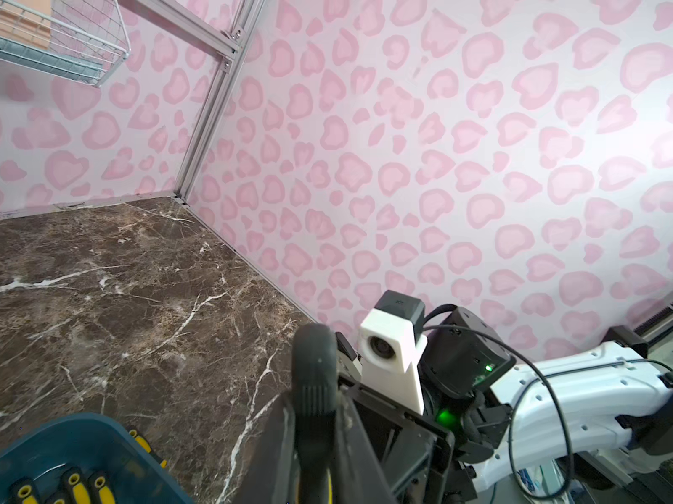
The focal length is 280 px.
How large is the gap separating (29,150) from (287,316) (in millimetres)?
525

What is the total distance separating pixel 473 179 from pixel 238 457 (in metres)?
0.620

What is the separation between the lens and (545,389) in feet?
0.999

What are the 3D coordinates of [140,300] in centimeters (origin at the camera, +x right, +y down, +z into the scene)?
(-32.7, 7.6, 44.6)

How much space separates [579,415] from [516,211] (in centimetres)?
38.6

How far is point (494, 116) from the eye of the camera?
1.868ft

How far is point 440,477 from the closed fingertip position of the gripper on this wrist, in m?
0.147

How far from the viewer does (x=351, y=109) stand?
2.070 feet

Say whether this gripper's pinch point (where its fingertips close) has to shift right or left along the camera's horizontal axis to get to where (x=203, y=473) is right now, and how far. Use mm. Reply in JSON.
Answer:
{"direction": "left", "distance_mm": 156}

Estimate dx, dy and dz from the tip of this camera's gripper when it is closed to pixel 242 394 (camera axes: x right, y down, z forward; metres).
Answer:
(-0.144, 0.162, 0.344)

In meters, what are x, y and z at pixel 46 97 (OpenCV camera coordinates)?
(-0.437, -0.219, 0.390)

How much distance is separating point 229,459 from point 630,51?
846 mm

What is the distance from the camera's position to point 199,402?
0.388 meters

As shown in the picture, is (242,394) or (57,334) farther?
(242,394)

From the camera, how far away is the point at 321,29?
1.978ft

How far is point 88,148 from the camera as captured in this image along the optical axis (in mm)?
487

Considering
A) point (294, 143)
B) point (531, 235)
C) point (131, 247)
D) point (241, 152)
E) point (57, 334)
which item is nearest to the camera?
point (57, 334)

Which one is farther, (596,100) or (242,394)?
(596,100)

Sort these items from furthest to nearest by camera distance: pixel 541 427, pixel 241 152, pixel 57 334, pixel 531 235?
pixel 241 152 > pixel 531 235 > pixel 57 334 > pixel 541 427

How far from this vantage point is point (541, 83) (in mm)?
539

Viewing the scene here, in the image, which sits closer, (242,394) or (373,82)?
(242,394)

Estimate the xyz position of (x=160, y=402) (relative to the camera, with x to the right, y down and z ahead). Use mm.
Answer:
(-234, 187, 358)

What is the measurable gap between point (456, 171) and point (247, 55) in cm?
54.2

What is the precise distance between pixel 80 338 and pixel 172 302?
0.142m

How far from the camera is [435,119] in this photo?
595 mm

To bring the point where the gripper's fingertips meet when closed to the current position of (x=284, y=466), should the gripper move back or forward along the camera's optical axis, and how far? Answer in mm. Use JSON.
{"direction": "back", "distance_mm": 29}

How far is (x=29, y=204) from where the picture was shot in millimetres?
446
